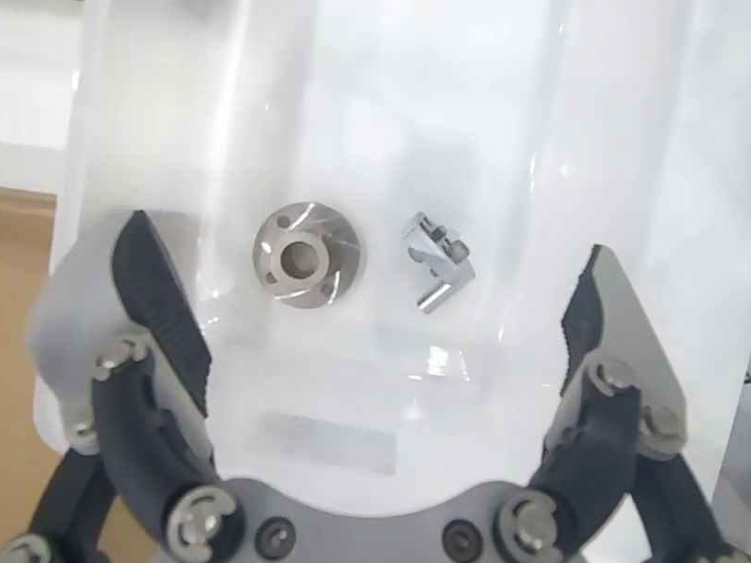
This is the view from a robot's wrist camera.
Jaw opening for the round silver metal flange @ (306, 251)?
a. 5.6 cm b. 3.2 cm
a. 5.6 cm
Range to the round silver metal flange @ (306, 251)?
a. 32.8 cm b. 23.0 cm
b. 23.0 cm
